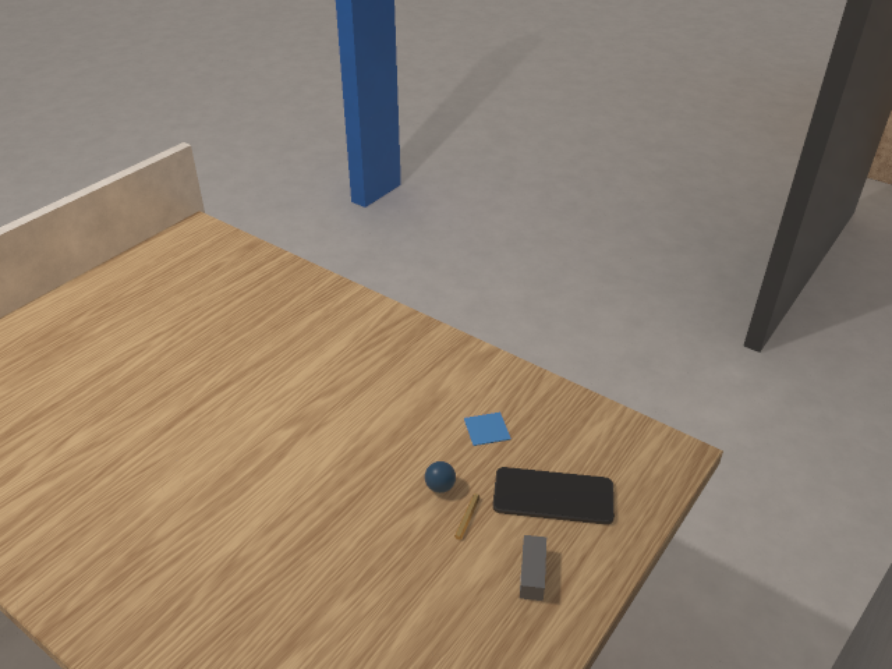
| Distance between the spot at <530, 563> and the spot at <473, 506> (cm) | 11.4 |
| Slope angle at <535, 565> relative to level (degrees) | 0 |
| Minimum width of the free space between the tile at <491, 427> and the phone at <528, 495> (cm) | 5.0 |
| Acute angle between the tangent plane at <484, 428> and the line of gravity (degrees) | 90 |
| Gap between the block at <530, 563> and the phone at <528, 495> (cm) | 4.6 |
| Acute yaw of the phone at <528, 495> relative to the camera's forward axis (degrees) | 83 |
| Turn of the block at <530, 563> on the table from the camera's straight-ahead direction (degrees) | 7 |
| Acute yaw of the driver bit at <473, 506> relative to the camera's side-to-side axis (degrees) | 69 |
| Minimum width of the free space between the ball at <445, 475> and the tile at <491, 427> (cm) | 6.6 |
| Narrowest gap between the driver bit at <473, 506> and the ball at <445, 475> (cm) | 2.7 |
